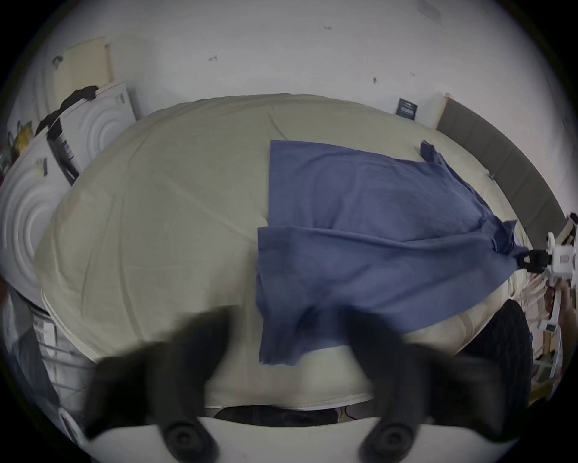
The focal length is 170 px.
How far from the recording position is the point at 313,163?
299 mm

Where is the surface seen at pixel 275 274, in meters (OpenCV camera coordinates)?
(-0.013, 0.041, 0.164)

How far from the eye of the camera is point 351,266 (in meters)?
0.18

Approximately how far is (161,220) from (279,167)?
0.696ft

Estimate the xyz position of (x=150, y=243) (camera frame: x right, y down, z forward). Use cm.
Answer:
(-19.1, 1.5, 18.6)

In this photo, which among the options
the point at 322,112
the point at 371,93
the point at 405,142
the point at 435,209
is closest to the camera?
the point at 435,209

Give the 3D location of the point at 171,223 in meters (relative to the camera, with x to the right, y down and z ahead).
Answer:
(-0.167, -0.012, 0.206)

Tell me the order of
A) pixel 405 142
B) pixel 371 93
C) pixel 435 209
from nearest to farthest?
pixel 435 209 → pixel 405 142 → pixel 371 93

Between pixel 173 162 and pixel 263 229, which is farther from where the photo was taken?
pixel 173 162

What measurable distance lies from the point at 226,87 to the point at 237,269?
1126mm

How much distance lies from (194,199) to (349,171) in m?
0.27

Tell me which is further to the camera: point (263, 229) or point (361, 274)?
point (263, 229)

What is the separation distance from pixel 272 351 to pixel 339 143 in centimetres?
41.6

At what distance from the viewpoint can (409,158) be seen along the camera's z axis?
375 mm

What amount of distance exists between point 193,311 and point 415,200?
377 millimetres

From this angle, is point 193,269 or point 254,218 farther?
point 254,218

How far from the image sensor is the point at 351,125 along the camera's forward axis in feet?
1.50

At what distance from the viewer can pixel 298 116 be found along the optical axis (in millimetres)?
463

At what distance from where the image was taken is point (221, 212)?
22.1 centimetres

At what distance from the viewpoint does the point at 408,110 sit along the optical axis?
823 millimetres

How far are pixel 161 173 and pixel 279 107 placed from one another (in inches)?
18.92

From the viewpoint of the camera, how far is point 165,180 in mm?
259

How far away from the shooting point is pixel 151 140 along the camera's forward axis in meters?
0.38
